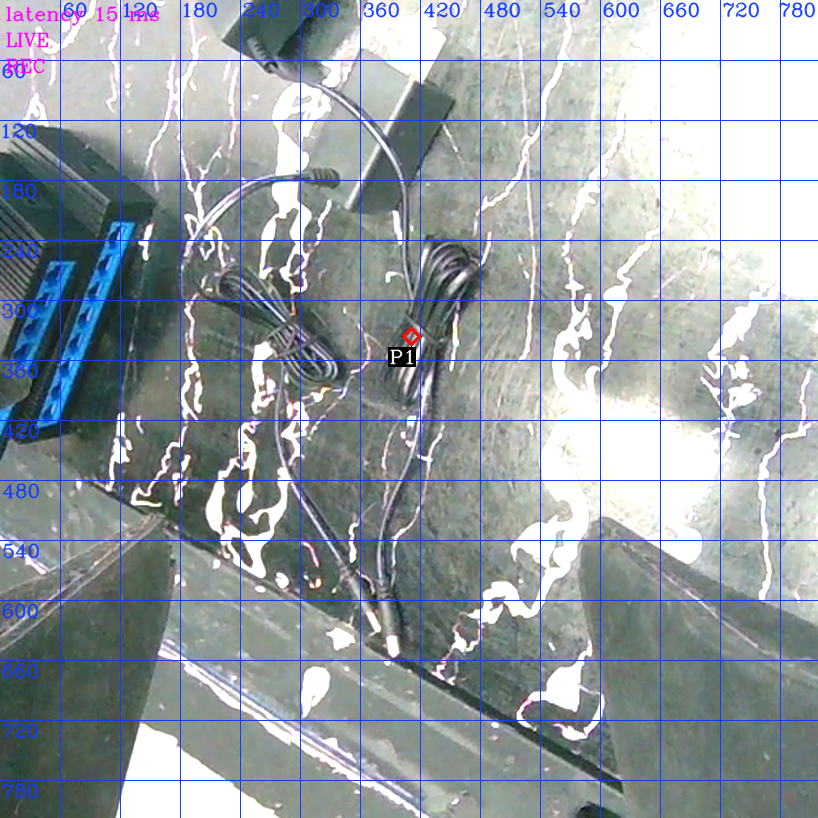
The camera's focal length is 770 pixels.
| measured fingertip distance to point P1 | 14.8 centimeters |
